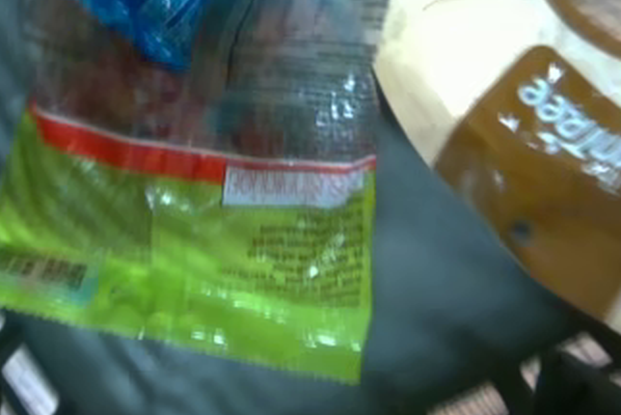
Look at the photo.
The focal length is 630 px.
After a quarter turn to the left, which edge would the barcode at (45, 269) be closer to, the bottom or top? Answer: Bottom.
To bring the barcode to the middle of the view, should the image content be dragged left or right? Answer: Right.
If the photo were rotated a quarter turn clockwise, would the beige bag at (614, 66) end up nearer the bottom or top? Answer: Bottom.
